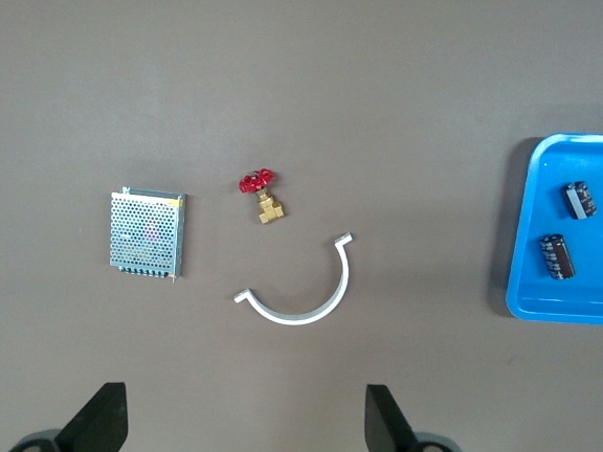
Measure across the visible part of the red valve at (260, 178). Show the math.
Real size ≈ 5.3 cm
Opposite edges: (240, 189), (273, 172)
Apparent size = √((273 - 240)² + (189 - 172)²) = 37 px
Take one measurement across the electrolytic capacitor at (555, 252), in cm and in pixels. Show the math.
Real size ≈ 6.7 cm
Opposite edges: (549, 235), (564, 279)
Apparent size = √((564 - 549)² + (279 - 235)²) = 46 px
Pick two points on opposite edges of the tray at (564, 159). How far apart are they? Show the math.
Real size ≈ 26.5 cm
Opposite edges: (554, 135), (554, 321)
Apparent size = 321 - 135 = 186 px
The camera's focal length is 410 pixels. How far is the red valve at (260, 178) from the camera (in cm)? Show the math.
Distance = focal length × real size / apparent size = 410 × 5.3 / 37 = 58.7 cm
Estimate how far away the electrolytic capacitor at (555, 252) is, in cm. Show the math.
Distance = focal length × real size / apparent size = 410 × 6.7 / 46 = 59.7 cm
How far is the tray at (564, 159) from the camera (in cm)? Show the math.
Distance = focal length × real size / apparent size = 410 × 26.5 / 186 = 58.4 cm
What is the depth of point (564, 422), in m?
0.650
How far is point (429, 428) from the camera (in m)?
0.667
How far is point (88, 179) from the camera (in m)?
0.616
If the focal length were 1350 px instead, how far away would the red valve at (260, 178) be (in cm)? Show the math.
Distance = focal length × real size / apparent size = 1350 × 5.3 / 37 = 193.4 cm
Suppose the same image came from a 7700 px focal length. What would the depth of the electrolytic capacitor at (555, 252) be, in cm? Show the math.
Distance = focal length × real size / apparent size = 7700 × 6.7 / 46 = 1121.5 cm
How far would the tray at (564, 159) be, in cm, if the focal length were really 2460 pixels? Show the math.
Distance = focal length × real size / apparent size = 2460 × 26.5 / 186 = 350.5 cm
